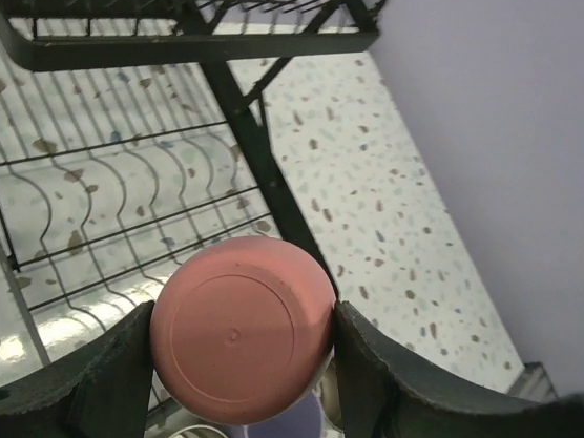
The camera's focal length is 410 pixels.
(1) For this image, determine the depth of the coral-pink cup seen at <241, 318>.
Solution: 12.4 cm
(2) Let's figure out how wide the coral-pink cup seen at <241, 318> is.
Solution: 5.5 cm
